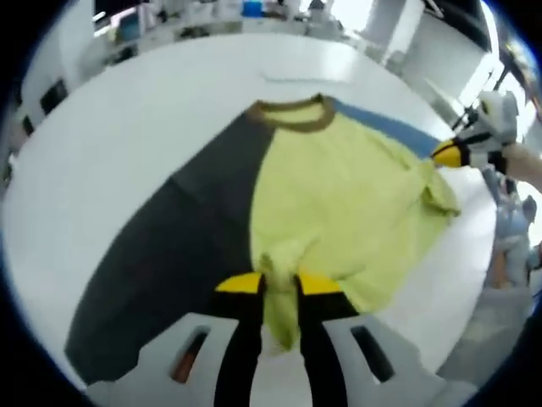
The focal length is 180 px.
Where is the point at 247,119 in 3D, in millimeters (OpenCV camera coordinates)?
(-38, -99, 207)

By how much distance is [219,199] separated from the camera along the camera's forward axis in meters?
0.154

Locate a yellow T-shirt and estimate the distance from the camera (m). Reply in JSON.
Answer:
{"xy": [339, 203], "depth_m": 0.169}

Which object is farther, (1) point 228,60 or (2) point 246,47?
(2) point 246,47

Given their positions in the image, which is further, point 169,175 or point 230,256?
point 169,175

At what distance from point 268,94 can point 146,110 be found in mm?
208

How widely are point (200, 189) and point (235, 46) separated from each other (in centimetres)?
53.8

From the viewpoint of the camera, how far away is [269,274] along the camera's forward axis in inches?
4.56

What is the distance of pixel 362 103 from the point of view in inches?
12.06

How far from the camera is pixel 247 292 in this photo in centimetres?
8.8

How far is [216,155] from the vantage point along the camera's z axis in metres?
0.176

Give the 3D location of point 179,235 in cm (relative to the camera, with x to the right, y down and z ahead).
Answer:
(-8.3, 3.1, 13.3)

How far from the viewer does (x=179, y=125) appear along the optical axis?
0.198 meters

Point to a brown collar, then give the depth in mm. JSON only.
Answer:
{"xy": [292, 114], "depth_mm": 230}

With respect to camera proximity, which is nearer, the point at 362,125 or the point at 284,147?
the point at 284,147

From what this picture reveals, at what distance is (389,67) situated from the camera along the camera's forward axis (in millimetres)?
2276

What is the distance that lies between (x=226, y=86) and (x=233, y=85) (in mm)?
12

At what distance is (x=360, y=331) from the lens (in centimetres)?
5.4

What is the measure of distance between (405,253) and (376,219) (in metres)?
0.056
